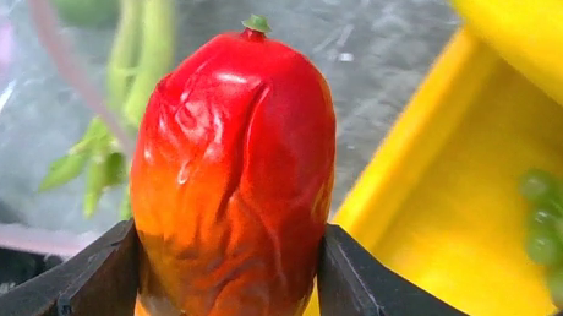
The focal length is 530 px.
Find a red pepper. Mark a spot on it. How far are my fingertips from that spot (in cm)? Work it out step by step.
Where the fingertips would meet: at (232, 235), depth ≈ 14.9 cm
Red pepper: at (238, 134), depth ≈ 11.2 cm
Ahead = object depth - fingertip depth = 11.2 - 14.9 = -3.7 cm
Right of the fingertips ≈ 0.3 cm
Down from the fingertips ≈ -2.6 cm
Distance = sqrt(ahead^2 + right^2 + down^2) = sqrt((-3.7)^2 + 0.3^2 + (-2.6)^2) = 4.5 cm
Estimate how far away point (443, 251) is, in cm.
31.1
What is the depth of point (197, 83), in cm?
11.6
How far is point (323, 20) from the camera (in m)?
0.364
